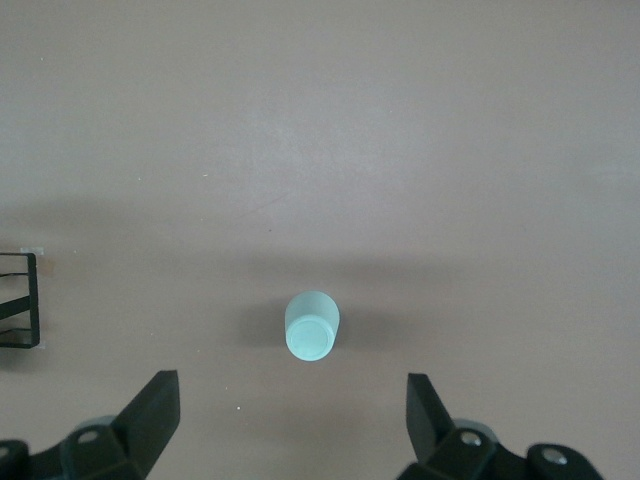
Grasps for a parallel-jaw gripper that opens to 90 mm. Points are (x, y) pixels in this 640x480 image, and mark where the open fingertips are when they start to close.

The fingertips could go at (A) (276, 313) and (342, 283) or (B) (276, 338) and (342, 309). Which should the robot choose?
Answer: B

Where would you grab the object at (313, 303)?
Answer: [[278, 323], [341, 329]]

